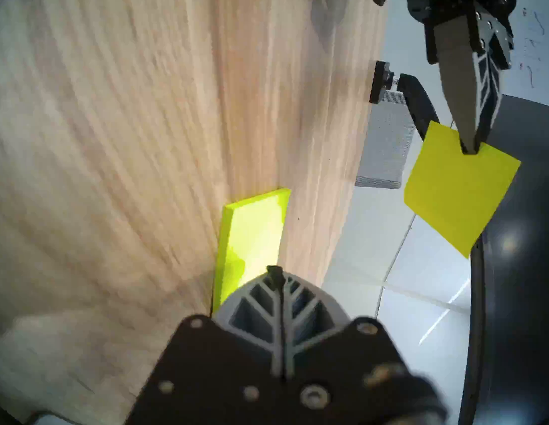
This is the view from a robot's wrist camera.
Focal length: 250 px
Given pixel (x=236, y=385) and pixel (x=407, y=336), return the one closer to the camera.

Pixel (x=236, y=385) is the nearer one.

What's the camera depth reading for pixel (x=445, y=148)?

About 6.3in from the camera.

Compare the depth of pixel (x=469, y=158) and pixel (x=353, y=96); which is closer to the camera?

Pretty sure it's pixel (x=469, y=158).

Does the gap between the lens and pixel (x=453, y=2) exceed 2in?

yes

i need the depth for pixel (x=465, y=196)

Somewhere near 5.8in.

